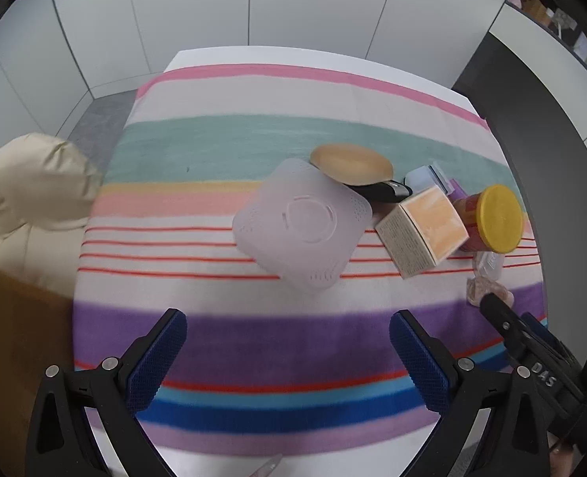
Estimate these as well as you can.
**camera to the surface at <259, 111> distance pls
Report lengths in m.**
approximately 0.228 meters

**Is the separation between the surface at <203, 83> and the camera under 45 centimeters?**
yes

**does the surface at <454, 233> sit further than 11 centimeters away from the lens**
yes

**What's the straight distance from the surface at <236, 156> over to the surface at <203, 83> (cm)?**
approximately 13.8 centimeters

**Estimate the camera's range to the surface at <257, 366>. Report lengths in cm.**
approximately 14.8 centimeters

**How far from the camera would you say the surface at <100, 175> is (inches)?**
approximately 7.9 inches

